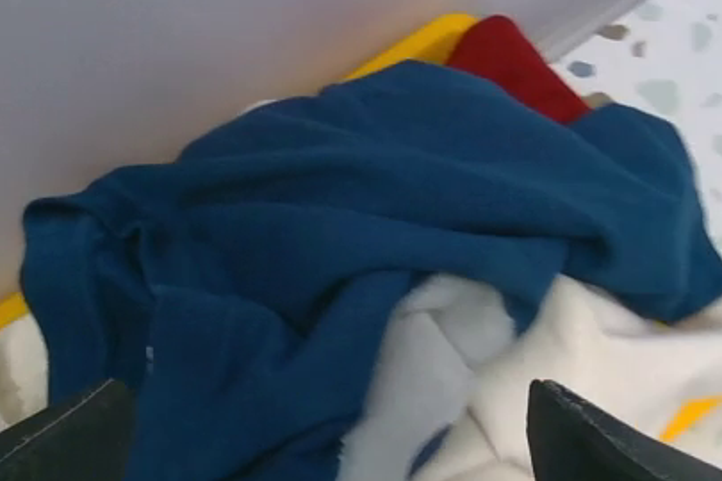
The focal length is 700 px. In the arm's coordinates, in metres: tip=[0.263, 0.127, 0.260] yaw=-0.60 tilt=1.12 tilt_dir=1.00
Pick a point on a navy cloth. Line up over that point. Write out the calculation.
Navy cloth: at (229, 278)
Where the gripper would land: (349, 422)
Gap right in the image ≈ -0.043 m
Gap up in the image ≈ 0.051 m
Image right, in the arm's axes = (cos(yaw), sin(yaw)) = (cos(-0.60), sin(-0.60)) = (0.825, -0.565)
Image up, in the arm's axes = (-sin(yaw), cos(yaw)) = (0.565, 0.825)
Move = gap right × image right + gap up × image up = -0.043 × (0.825, -0.565) + 0.051 × (0.565, 0.825) = (-0.007, 0.066) m
Target = tip + move = (0.263, 0.127) + (-0.007, 0.066) = (0.256, 0.193) m
Length of the move = √((-0.007)² + 0.066²) = 0.066 m
Already lined up (within 0.02 m)? 0.066 ≥ 0.02, so no
